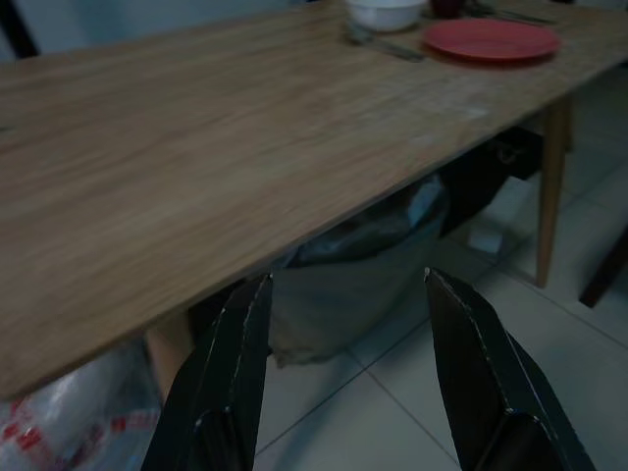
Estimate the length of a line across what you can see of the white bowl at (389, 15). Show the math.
Physical size ≈ 12.3 cm
Edge pixels: (350, 15), (419, 15)
Size in pixels = 419 − 350 = 69 px
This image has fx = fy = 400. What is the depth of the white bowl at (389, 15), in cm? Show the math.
Depth = focal length × physical size / size in pixels = 400 × 12.3 / 69 = 71.3 cm
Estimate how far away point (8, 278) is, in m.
0.257
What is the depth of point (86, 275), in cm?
25.6
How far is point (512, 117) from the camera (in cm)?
42.8
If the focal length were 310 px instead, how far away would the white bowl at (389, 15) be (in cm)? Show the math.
Depth = focal length × physical size / size in pixels = 310 × 12.3 / 69 = 55.3 cm
